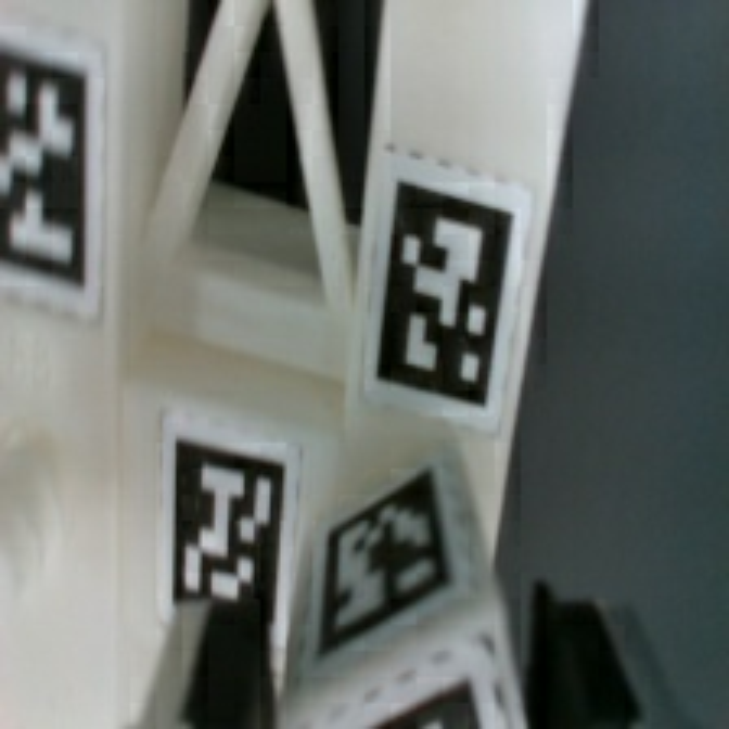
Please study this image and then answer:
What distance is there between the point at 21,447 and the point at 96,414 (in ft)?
0.048

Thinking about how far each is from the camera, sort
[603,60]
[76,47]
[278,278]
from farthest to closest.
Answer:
[603,60], [278,278], [76,47]

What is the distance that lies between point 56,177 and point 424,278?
0.066 metres

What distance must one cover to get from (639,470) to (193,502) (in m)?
0.170

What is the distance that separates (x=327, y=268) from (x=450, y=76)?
0.032 m

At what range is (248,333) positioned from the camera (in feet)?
0.349

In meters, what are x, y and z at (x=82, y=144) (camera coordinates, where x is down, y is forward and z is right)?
(-0.021, 0.090, -0.050)

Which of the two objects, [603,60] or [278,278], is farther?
[603,60]

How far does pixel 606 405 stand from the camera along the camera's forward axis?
0.641ft

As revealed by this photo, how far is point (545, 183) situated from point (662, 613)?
16.7 centimetres

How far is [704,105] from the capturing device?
0.174m

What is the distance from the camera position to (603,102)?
17.5 cm

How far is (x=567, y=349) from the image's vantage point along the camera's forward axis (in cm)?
19.1

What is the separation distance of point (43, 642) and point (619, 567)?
0.198 m

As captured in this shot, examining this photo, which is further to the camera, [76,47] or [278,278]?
[278,278]

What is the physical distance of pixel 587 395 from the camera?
19.5 centimetres

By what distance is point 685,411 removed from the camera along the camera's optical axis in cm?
19.4

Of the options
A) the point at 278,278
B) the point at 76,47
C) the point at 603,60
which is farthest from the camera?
the point at 603,60

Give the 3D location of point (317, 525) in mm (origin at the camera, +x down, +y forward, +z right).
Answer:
(19, 103, -11)

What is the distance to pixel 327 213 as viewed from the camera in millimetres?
102

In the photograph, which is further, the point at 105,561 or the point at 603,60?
the point at 603,60

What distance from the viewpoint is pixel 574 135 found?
0.176 m

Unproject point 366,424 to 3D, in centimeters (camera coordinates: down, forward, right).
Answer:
(0.7, 10.0, -0.1)
